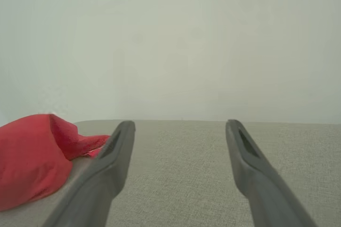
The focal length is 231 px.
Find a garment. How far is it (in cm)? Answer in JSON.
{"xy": [9, 163], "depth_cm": 26.6}
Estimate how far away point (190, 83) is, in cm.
53.4
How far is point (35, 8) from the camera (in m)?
0.657
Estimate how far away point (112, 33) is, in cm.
57.6
